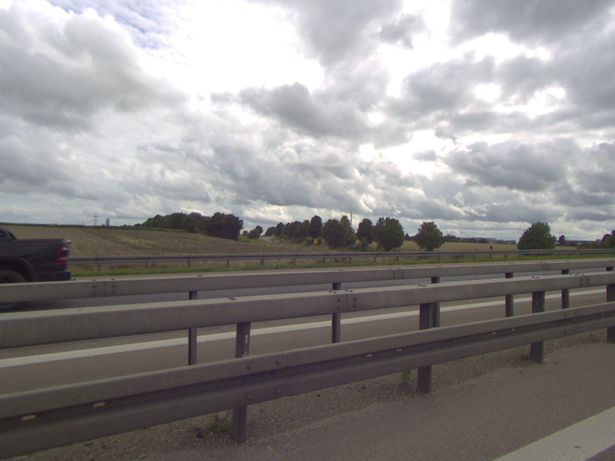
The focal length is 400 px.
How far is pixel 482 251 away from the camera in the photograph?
32.4m

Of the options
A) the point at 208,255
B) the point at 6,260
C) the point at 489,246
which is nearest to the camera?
the point at 6,260

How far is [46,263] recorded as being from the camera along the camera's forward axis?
806 cm

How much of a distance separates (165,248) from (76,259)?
1953 millimetres

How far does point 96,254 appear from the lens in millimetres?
8628

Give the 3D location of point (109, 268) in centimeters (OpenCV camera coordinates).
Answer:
(-448, 83, 885)

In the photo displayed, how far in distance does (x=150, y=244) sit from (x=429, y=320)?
6465 mm

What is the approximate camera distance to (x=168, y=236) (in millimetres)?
9602

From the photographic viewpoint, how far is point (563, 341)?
5.89 metres

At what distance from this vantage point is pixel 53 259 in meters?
8.11

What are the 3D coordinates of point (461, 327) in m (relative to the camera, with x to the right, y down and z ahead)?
(2.50, 1.52, 6.72)

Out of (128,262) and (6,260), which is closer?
(6,260)

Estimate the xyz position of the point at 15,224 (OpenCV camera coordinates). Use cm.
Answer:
(-624, -11, 825)

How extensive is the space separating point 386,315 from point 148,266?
18.2 feet

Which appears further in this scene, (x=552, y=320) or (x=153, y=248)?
(x=153, y=248)

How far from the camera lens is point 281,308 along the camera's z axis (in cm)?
303

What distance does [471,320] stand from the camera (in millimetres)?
7118

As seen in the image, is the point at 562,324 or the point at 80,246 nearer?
the point at 562,324

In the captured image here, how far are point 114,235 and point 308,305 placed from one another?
734 cm

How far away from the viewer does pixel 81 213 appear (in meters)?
8.91

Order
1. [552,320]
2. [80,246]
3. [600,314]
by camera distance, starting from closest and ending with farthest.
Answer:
[552,320] < [600,314] < [80,246]

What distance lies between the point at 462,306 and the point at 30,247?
9008 millimetres

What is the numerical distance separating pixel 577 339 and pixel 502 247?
96.1ft
